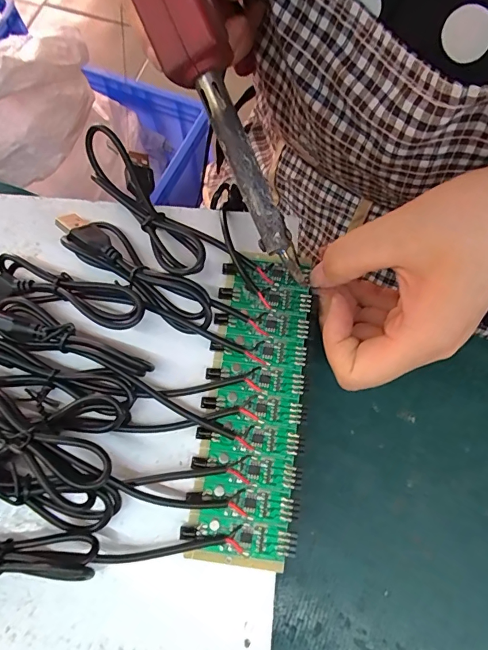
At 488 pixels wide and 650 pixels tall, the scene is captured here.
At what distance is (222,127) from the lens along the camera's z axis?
0.619 ft

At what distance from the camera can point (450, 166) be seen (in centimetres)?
21.2

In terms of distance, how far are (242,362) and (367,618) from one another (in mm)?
133

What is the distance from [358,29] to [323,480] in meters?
0.217

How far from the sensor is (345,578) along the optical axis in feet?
0.685

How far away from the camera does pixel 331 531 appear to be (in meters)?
0.215

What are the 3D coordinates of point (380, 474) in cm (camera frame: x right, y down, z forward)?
(7.0, 7.6, 22.2)

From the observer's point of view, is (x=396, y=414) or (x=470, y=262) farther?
(x=396, y=414)

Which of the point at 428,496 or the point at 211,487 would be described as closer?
the point at 211,487

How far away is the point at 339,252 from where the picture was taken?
19.1 cm

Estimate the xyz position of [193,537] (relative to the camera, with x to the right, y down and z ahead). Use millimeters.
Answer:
(-21, 88, 181)

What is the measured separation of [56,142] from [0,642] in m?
0.613

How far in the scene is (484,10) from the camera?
166 millimetres

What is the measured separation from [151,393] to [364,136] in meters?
0.165

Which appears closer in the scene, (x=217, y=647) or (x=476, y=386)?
(x=217, y=647)

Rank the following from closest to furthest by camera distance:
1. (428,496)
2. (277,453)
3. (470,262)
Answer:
(470,262), (277,453), (428,496)

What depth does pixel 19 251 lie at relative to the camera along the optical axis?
0.746ft

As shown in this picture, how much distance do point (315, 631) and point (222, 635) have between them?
0.053 meters

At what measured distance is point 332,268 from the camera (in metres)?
0.192

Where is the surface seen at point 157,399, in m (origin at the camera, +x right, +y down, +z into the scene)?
(-0.039, 0.034, 0.198)

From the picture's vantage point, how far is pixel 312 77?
225 millimetres

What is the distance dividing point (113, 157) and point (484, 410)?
0.727 meters

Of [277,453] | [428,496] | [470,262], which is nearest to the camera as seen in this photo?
[470,262]
